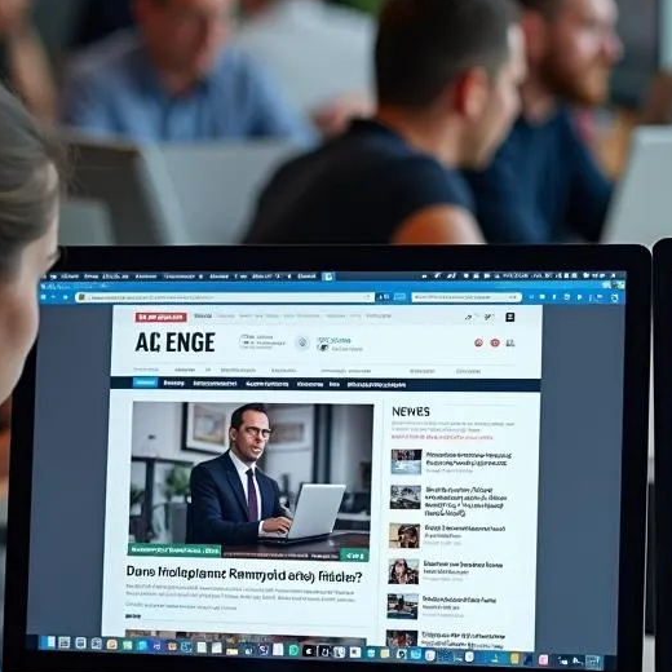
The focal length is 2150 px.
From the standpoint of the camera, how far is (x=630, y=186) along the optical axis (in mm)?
2993

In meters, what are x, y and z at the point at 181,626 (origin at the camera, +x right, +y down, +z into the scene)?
(-0.11, 0.21, 1.58)

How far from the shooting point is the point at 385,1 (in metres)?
3.44

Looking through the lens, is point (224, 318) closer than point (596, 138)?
Yes

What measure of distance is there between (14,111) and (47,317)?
342 mm

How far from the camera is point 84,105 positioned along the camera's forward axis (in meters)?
4.95

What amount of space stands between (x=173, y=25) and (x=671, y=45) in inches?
111

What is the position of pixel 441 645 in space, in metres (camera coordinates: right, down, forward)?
(0.08, 0.22, 1.54)

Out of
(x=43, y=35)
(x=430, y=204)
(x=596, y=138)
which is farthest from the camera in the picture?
(x=43, y=35)

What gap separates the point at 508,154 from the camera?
409 centimetres

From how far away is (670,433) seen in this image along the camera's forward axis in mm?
1546

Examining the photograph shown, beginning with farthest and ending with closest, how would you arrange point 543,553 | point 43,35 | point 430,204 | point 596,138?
point 43,35 > point 596,138 > point 430,204 > point 543,553

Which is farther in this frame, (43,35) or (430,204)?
(43,35)

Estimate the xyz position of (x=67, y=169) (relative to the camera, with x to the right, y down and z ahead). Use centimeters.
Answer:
(-18, -11, 144)

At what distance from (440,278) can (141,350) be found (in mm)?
232

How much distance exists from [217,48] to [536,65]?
92 centimetres

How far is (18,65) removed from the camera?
257 inches

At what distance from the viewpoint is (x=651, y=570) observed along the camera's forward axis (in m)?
1.81

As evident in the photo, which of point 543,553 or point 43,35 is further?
point 43,35

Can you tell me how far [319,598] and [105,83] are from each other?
3526 millimetres

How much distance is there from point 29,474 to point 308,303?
252 millimetres

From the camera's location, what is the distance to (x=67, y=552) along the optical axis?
1.61 meters

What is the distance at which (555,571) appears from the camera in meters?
1.52
